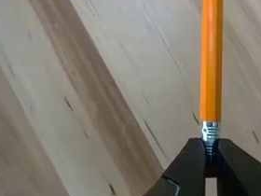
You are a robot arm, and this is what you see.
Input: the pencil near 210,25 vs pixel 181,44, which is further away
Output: pixel 181,44
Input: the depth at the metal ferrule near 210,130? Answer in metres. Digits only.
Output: 0.097
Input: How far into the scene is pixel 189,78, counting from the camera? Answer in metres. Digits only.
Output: 0.132
